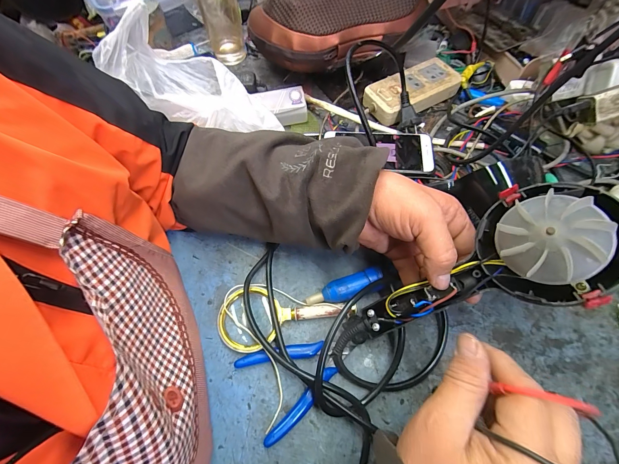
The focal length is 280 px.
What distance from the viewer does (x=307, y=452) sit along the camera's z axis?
0.861ft

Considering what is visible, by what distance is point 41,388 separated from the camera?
5.09 inches

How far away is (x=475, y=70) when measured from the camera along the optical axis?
1.550ft

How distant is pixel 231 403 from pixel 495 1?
2.491 feet

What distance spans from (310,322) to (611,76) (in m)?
0.480

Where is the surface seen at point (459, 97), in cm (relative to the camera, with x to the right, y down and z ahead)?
(25.4, -22.9, 48.0)

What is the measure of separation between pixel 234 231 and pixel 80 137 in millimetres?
154

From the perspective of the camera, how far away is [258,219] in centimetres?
29.6

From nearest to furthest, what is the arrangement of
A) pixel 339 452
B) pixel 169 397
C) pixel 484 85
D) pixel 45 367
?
pixel 45 367
pixel 169 397
pixel 339 452
pixel 484 85

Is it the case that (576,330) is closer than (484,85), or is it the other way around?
(576,330)

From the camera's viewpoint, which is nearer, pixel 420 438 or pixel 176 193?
pixel 420 438

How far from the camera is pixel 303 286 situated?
33.6 cm

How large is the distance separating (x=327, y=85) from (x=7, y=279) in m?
0.479

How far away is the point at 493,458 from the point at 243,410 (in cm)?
21.3

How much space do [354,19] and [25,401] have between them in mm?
531

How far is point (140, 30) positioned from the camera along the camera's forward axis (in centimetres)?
33.0

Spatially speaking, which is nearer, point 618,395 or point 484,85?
point 618,395

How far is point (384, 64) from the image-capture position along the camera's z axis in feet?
1.688

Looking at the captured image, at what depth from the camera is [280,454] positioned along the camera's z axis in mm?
262

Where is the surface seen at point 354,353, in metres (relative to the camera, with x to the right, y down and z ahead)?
(0.048, 0.129, 0.302)

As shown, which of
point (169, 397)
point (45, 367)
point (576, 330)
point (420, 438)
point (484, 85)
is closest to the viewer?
point (45, 367)

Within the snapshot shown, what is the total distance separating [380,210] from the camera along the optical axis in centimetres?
23.7

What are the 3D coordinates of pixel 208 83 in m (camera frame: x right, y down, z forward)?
(-0.137, -0.201, 0.383)
